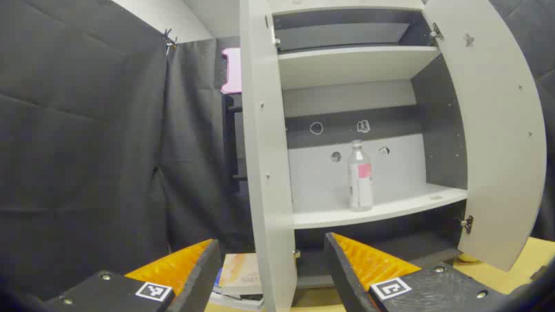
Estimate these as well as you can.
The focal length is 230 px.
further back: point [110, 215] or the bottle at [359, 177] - Point [110, 215].
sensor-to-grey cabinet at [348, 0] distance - 46 cm.
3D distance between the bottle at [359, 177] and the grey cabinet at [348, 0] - 56 cm.
